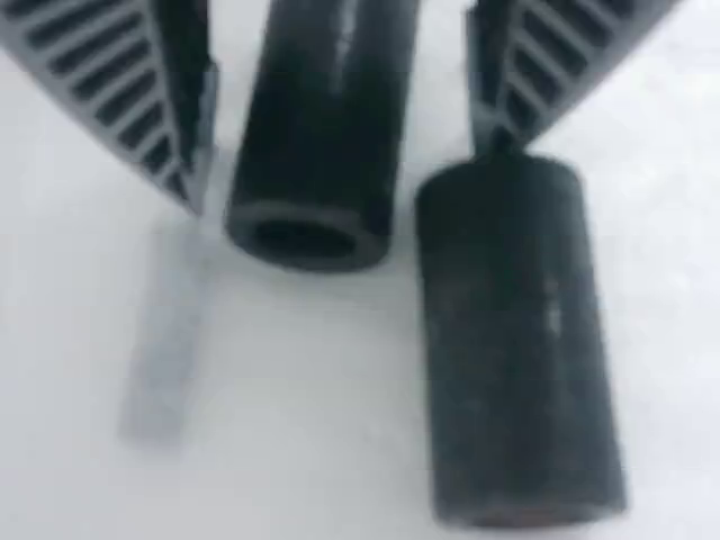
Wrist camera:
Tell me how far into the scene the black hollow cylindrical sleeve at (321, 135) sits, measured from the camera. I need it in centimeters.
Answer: around 9.0 centimeters
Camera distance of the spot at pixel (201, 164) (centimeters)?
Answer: around 10.7 centimeters
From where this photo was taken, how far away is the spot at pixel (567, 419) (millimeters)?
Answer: around 96 millimeters
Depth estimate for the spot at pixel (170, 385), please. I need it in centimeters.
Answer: around 13.9 centimeters
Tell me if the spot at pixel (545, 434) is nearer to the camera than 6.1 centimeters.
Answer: no
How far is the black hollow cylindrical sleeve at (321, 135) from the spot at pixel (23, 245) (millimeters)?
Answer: around 89 millimeters
